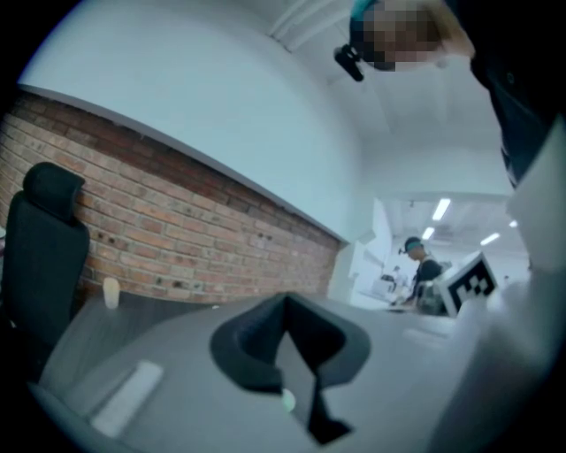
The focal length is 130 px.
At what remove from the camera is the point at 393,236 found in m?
4.86

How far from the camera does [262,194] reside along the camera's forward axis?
27.62 inches

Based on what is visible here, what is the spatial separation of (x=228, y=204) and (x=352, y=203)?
1.27 m

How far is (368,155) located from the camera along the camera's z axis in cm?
158.9

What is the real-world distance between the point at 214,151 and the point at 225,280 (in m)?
0.61

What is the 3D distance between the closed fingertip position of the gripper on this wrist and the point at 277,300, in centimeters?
2.0

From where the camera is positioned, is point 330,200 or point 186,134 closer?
point 186,134

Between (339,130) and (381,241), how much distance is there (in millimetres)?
2910

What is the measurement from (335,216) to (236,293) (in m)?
0.95

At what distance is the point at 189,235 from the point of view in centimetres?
52.1

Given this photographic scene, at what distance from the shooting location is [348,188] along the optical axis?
50.59 inches

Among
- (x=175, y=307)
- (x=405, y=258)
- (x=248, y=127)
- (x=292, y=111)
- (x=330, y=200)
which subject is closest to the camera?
(x=175, y=307)

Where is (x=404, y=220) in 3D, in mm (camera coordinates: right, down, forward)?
(4167, -194, 3675)

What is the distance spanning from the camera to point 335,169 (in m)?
1.08

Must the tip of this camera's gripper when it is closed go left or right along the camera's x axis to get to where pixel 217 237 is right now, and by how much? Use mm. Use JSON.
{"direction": "left", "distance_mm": 330}

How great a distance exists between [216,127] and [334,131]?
110.9cm

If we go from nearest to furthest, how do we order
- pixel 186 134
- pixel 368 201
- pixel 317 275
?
pixel 186 134, pixel 317 275, pixel 368 201

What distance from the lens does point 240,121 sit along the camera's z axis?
0.50 meters

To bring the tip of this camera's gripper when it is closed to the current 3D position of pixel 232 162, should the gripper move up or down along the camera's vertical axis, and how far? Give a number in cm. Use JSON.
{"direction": "up", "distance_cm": 32.0}

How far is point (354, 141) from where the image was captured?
1.43 meters

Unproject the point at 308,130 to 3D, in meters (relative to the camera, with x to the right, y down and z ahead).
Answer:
(0.172, -0.674, 0.812)

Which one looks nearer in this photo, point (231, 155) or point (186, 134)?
point (186, 134)

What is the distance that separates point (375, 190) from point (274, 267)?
1471 millimetres

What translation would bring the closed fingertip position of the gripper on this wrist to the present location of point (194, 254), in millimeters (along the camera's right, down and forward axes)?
(-415, 74, 425)

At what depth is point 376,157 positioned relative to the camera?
150.2 cm

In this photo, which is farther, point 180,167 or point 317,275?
point 317,275

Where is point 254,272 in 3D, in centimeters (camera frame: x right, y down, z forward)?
(-17.3, 27.1, 75.6)
